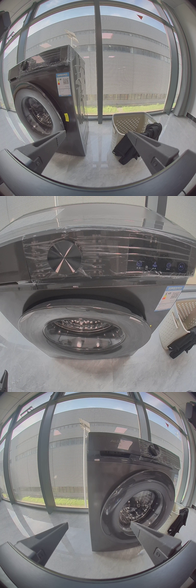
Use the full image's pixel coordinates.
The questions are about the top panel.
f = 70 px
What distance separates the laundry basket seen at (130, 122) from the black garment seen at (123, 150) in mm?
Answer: 320 millimeters
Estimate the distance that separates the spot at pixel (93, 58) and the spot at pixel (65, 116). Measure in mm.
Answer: 773 millimeters
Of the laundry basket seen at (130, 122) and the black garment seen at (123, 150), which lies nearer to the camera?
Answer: The black garment
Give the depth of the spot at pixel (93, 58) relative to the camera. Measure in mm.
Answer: 783 millimeters
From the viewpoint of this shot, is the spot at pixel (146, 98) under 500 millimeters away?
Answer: No
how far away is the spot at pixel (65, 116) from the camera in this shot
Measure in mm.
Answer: 326 millimeters
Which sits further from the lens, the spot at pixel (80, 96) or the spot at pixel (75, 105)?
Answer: The spot at pixel (80, 96)
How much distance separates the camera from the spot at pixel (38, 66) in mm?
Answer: 229 millimeters
